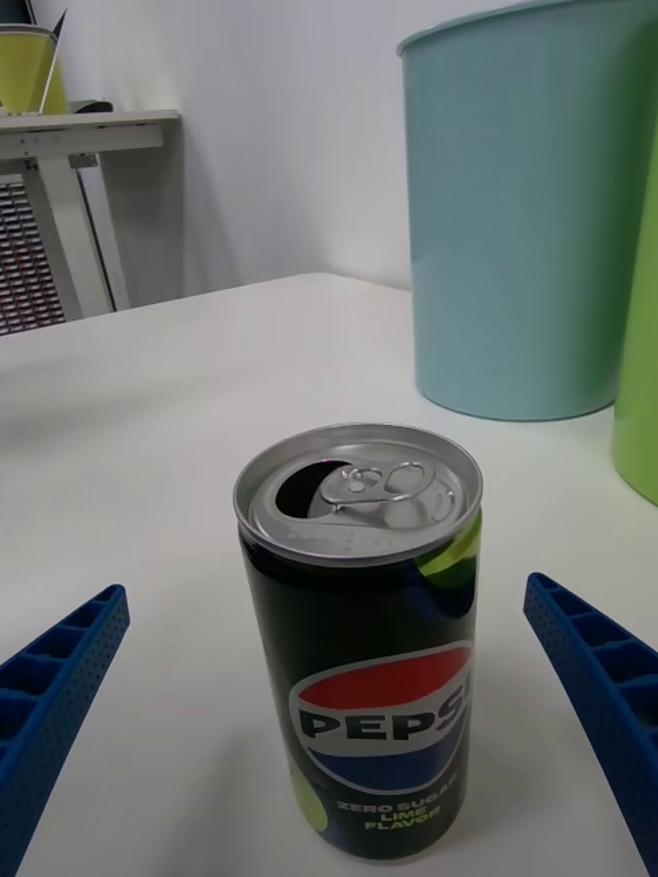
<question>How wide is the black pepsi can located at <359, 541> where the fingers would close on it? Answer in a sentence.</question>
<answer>I'd say 45 millimeters.</answer>
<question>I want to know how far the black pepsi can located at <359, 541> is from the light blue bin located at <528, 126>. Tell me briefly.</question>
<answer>Roughly 267 millimeters in a straight line.</answer>
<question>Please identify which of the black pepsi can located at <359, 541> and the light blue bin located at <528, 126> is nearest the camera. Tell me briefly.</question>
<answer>Going with the black pepsi can.</answer>
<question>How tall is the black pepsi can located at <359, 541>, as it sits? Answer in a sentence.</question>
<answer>It stands 102 millimeters high.</answer>
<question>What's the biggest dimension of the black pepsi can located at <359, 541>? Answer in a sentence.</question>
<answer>It's 110 millimeters long.</answer>
